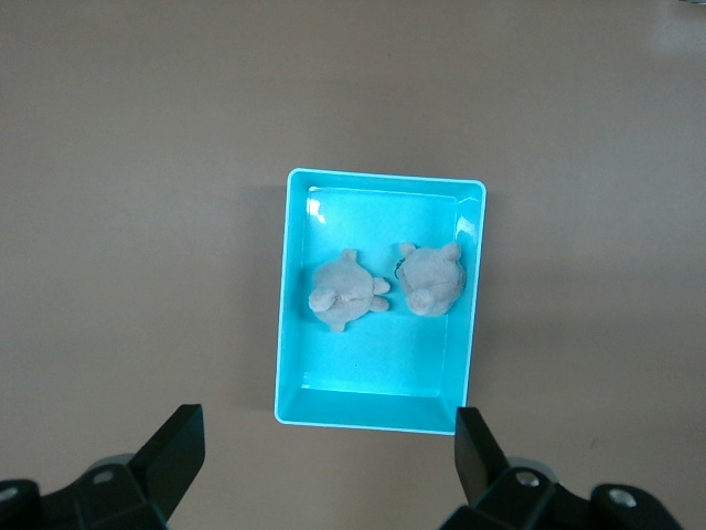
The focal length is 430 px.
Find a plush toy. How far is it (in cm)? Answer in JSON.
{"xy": [342, 297], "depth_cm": 56.0}
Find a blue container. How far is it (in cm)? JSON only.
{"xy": [393, 372], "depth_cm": 64.3}
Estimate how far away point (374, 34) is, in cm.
60.4
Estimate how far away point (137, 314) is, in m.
0.635
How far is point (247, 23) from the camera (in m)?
0.603
